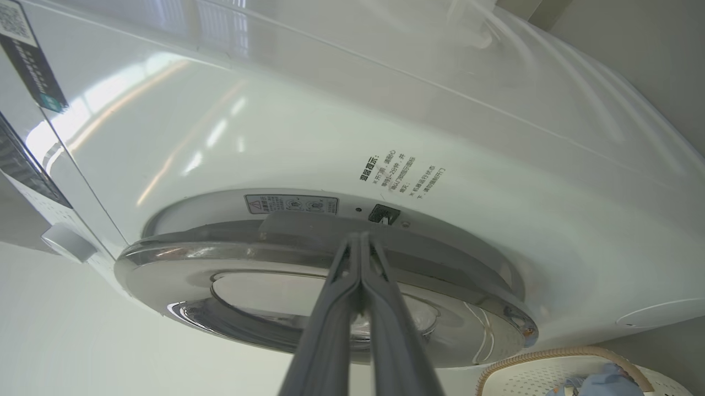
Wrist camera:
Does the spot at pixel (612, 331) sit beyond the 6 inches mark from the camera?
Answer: Yes
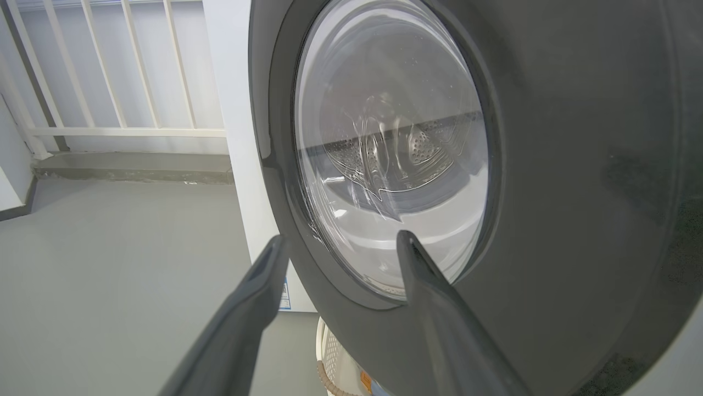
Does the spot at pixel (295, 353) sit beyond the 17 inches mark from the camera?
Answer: Yes
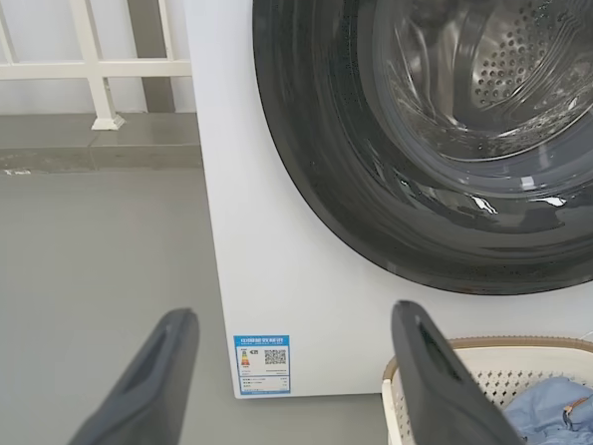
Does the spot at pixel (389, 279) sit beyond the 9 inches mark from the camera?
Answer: Yes
